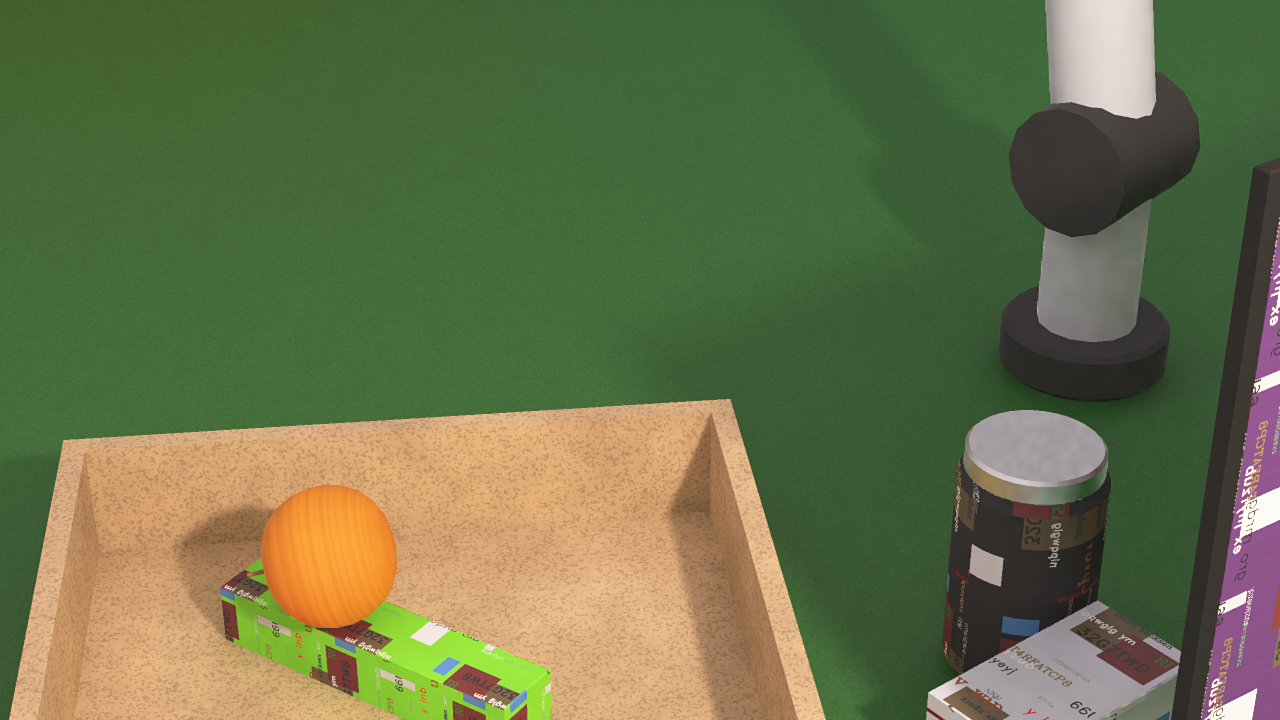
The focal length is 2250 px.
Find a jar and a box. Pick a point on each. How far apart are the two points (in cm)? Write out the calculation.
Jar: pixel (1023, 531), depth ≈ 118.3 cm
Box: pixel (390, 659), depth ≈ 120.8 cm
Offset in the image plane ≈ 34.3 cm
Depth offset = 120.8 - 118.3 = 2.5 cm
Straight-line distance = √(offset in the image plane² + depth offset²) = √(34.3² + 2.5²) = 34.4 cm
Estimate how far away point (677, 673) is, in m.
1.26
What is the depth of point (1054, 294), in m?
1.52
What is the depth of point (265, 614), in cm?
125.3
